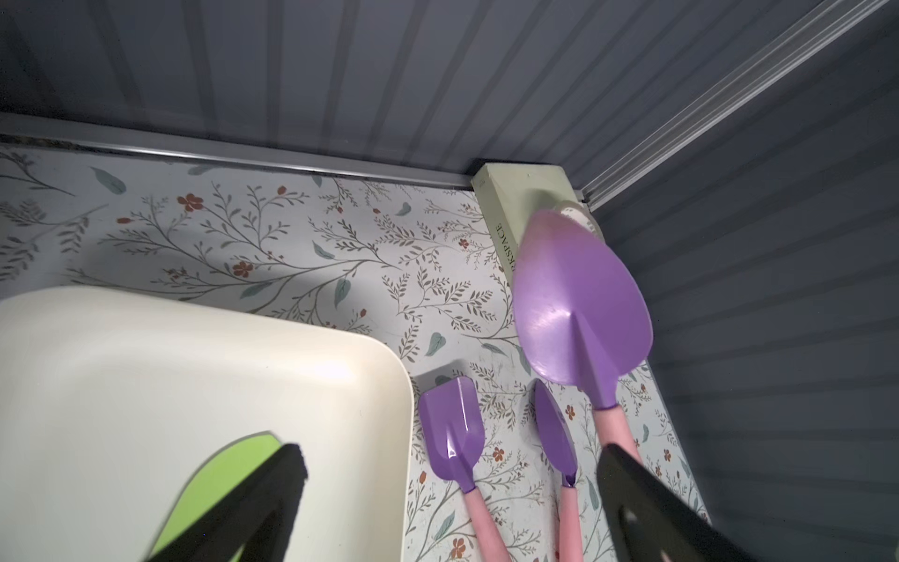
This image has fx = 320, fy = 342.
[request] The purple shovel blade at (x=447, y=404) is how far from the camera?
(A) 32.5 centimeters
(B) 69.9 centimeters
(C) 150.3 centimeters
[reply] A
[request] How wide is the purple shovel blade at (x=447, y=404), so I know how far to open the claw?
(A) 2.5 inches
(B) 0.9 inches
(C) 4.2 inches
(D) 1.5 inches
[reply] A
